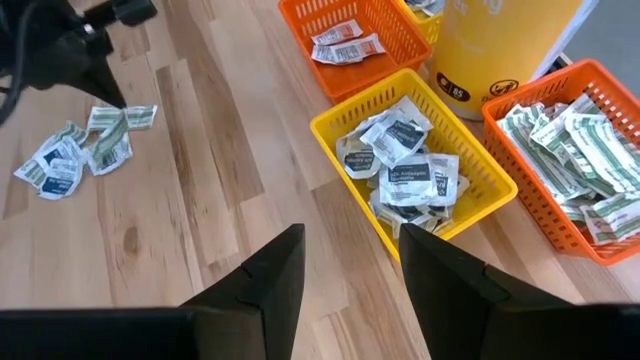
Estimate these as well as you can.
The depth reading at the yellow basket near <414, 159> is 29.8 cm.
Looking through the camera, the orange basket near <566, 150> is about 25.6 cm away.
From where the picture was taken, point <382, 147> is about 29.6 cm away.
